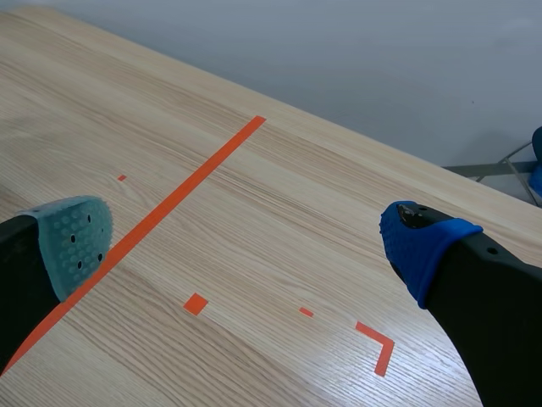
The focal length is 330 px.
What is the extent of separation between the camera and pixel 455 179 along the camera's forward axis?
0.526 metres

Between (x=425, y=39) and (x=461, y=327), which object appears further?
(x=425, y=39)

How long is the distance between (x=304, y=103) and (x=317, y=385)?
996mm

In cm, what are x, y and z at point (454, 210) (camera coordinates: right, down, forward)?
(26.3, 1.3, 48.6)

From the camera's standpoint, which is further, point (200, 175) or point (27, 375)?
point (200, 175)

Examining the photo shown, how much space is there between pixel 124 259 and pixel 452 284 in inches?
14.78

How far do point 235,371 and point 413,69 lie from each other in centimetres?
106.9

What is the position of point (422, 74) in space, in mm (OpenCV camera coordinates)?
(480, -420, 1080)

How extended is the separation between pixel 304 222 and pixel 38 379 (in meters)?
0.323

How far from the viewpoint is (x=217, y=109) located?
0.575 metres

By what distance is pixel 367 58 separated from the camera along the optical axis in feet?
3.398

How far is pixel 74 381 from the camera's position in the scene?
0.994ft

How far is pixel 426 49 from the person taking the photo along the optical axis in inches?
39.79

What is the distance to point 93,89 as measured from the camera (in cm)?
57.6

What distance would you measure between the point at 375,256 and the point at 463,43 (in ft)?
2.973

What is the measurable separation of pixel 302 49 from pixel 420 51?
36.4cm

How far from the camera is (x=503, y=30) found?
957mm

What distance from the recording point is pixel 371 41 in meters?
0.987

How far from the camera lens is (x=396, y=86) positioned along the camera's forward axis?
44.04 inches

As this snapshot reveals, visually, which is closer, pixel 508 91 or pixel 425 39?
pixel 425 39

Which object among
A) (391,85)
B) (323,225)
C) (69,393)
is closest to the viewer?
(69,393)

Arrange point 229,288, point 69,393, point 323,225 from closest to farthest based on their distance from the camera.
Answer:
point 69,393 < point 229,288 < point 323,225

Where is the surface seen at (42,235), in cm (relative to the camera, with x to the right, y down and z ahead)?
(-5.9, 0.8, 8.2)
